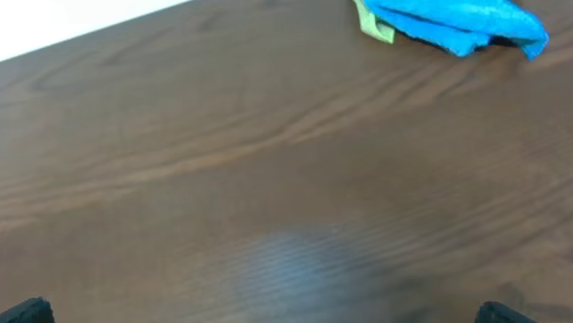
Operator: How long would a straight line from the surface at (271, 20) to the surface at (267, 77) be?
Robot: Estimated: 12.0 centimetres.
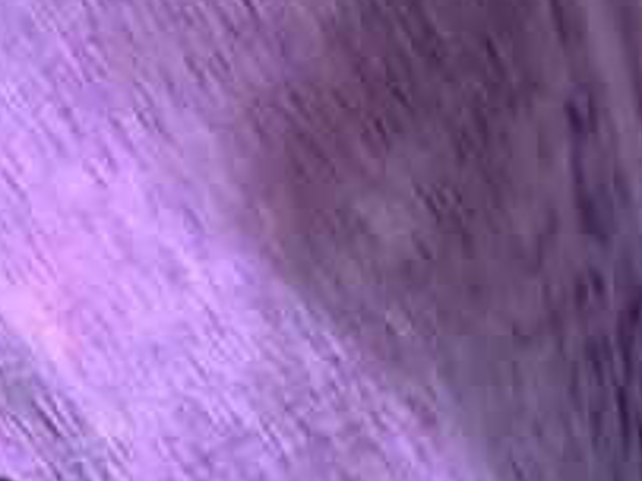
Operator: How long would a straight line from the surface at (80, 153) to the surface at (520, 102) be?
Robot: Estimated: 7.1 centimetres.
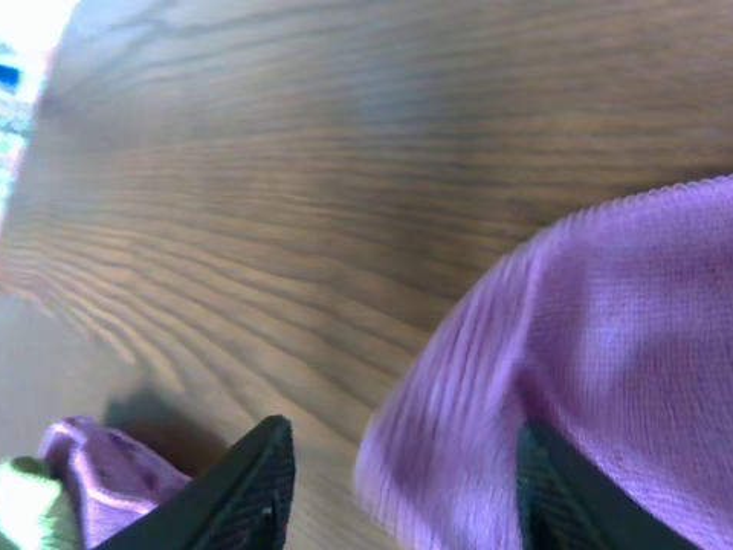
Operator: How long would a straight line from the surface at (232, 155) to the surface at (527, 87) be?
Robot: Estimated: 17.8 centimetres.
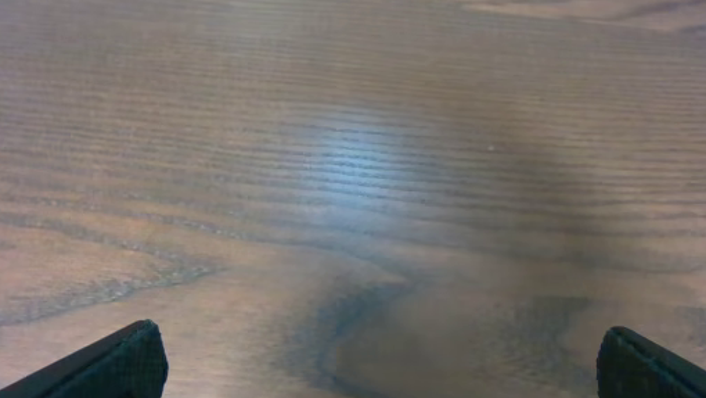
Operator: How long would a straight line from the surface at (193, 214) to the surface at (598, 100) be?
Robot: Estimated: 22.1 centimetres.
